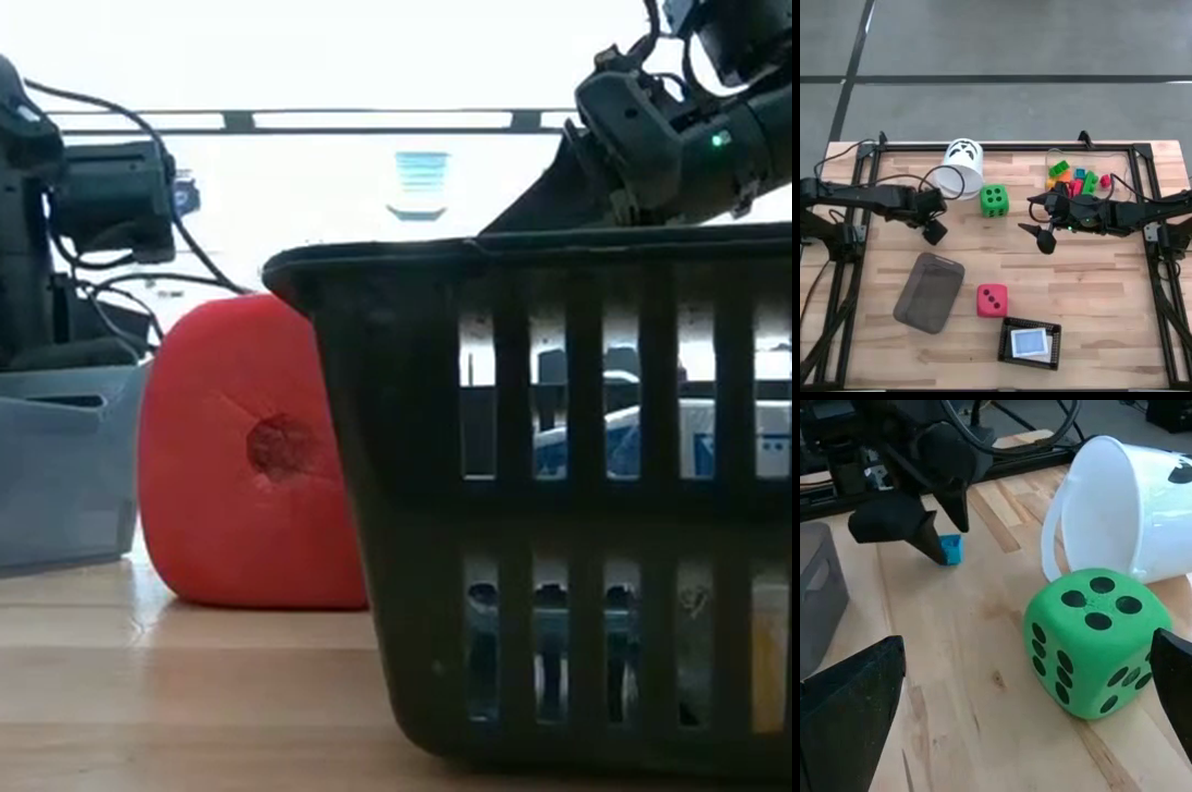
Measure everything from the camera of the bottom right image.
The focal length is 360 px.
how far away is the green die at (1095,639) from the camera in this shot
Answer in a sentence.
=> The range from the camera to the green die at (1095,639) is 21.5 cm.
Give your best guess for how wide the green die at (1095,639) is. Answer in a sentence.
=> Measured across, the green die at (1095,639) comes to 10.5 cm.
